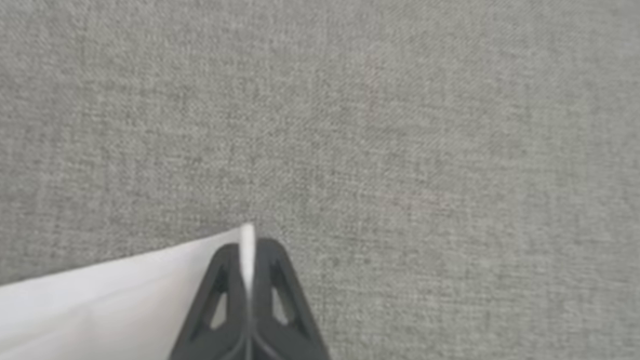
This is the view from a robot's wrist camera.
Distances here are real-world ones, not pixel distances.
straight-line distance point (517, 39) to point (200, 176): 9.1 cm.
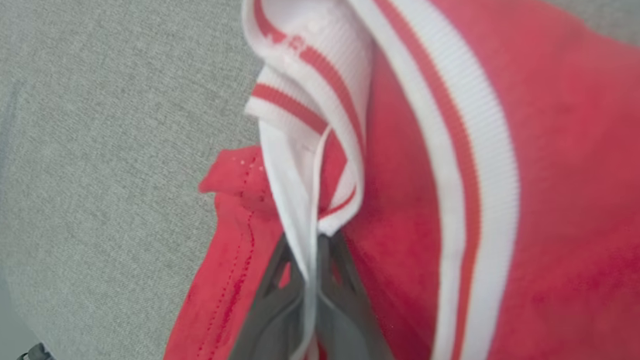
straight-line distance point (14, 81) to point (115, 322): 16.7 cm.
